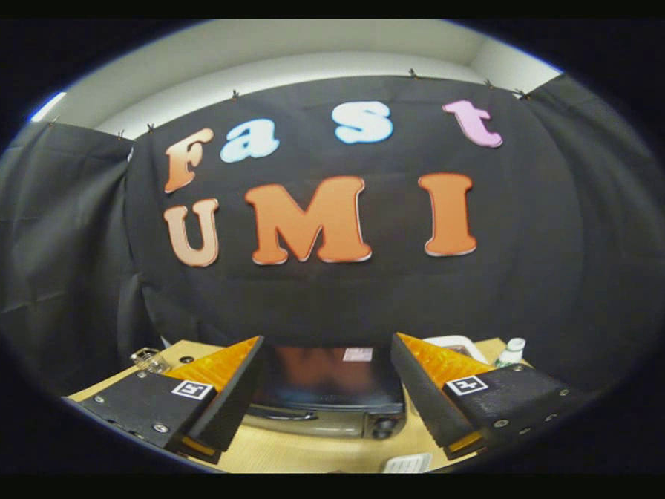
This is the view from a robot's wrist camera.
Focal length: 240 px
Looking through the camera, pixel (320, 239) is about twenty-seven inches away.
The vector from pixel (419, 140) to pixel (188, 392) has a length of thirty-one inches.
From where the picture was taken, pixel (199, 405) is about two inches away.
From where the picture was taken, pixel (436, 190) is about twenty-five inches away.
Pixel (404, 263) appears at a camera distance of twenty-six inches.
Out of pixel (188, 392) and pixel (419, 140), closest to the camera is pixel (188, 392).
